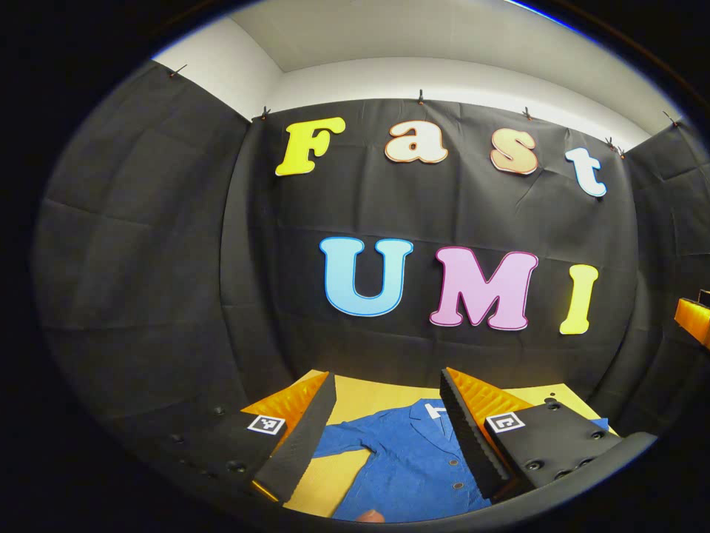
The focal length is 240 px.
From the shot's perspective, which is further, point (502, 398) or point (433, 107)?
point (433, 107)

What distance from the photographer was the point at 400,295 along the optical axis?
2.659ft

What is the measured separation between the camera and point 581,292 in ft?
1.886

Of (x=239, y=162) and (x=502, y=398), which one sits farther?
(x=239, y=162)

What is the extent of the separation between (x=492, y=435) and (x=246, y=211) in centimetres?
108.7

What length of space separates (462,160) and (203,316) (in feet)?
3.978

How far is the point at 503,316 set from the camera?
2.282ft

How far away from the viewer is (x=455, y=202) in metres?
0.741

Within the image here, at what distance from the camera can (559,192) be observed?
613 millimetres

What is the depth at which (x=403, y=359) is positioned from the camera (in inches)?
32.42

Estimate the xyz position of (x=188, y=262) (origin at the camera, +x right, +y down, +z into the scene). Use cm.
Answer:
(-66.4, -2.4, 76.7)

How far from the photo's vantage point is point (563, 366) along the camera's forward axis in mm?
609

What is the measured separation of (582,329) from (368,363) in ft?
2.964

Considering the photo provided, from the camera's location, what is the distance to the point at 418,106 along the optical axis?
0.802 meters

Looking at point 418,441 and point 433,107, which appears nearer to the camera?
point 418,441

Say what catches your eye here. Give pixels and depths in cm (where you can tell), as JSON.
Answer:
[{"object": "wooden table", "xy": [370, 396], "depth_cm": 74.5}, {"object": "blue buttoned shirt", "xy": [407, 463]}]

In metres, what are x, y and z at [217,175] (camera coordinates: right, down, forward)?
(-0.632, -0.463, 0.863)

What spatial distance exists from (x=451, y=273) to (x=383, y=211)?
347 mm
